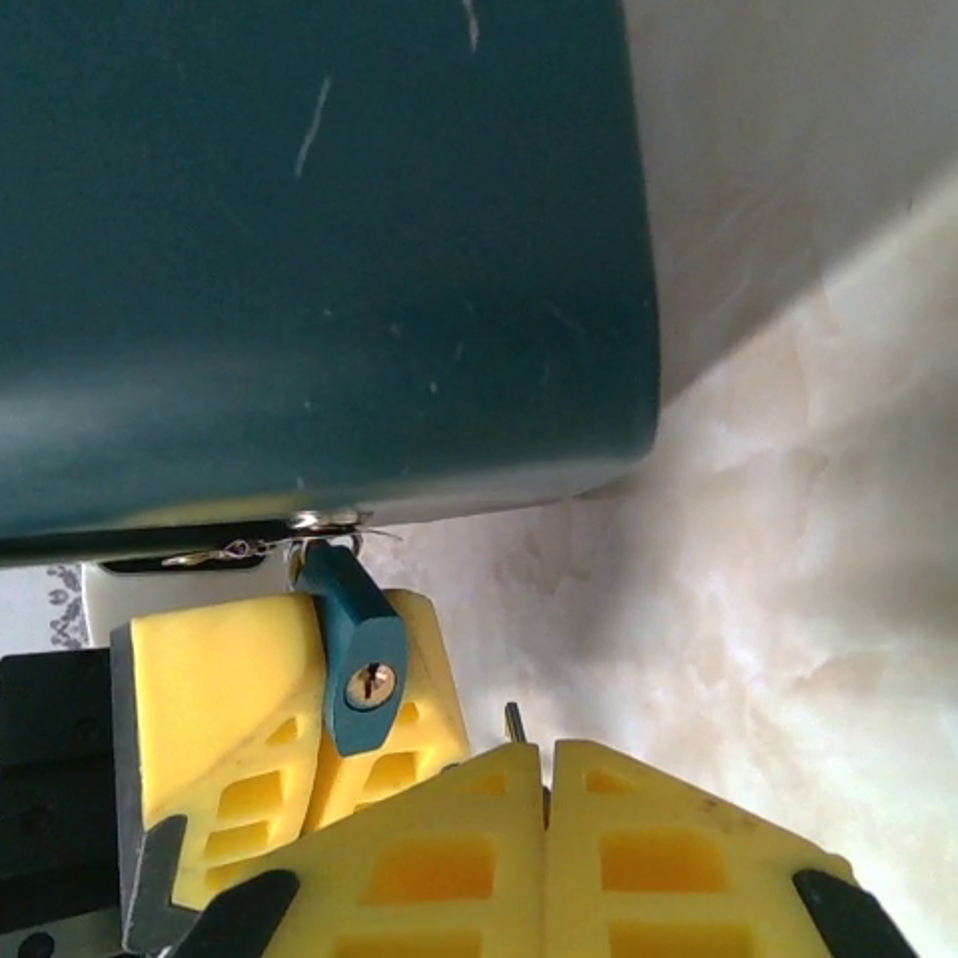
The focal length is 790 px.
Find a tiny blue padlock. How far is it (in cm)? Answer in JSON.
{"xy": [366, 637], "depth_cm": 11.6}
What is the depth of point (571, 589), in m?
0.22
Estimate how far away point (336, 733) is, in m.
0.12
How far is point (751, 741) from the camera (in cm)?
14.4
